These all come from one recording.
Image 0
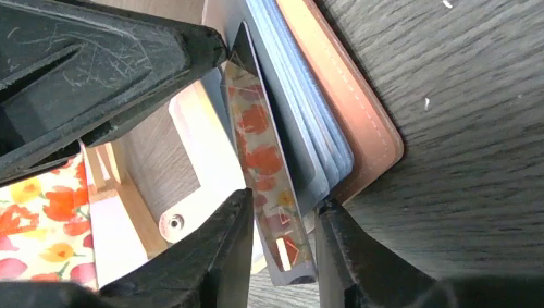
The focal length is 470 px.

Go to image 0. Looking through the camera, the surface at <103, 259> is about 52.6 cm away.
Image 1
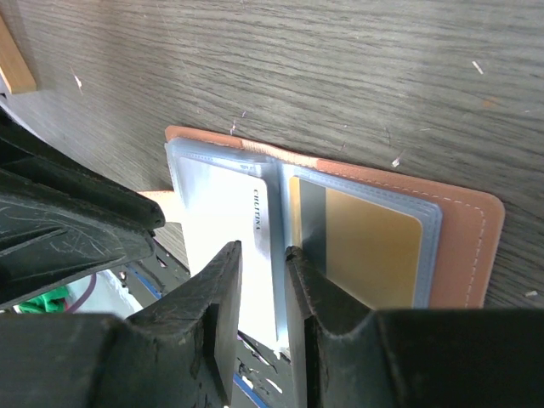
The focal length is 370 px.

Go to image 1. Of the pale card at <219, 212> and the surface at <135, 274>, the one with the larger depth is the surface at <135, 274>.
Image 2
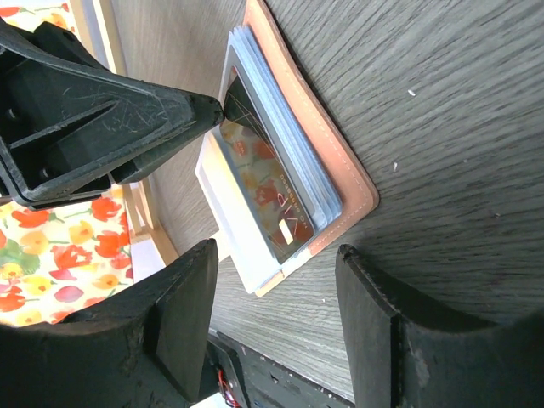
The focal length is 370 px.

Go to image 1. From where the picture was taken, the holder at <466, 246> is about 10.2 cm away.
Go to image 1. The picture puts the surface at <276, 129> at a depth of 14.2 cm.
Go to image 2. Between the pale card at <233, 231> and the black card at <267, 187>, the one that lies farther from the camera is the pale card.
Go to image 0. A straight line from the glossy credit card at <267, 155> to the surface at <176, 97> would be 10.6 cm long.
